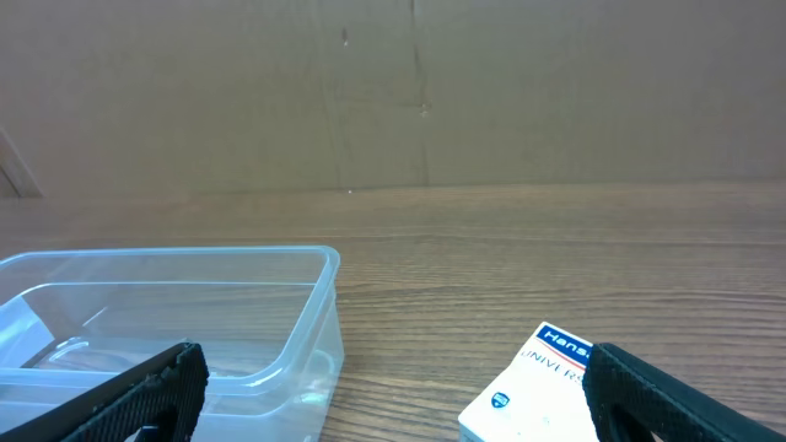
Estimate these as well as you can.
The camera's distance to the container at (102, 306) comes out to 37.7 centimeters.
In this image, the container at (102, 306) sits on the gripper's left.
